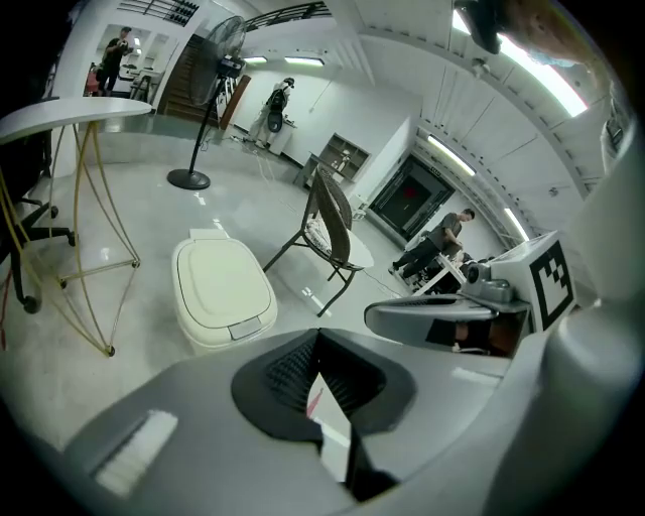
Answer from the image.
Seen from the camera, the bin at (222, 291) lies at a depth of 27 centimetres.
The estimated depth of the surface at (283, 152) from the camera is 302 centimetres.
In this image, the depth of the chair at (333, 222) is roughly 57 centimetres.
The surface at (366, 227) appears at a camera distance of 372 centimetres.
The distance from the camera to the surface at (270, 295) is 34 centimetres.
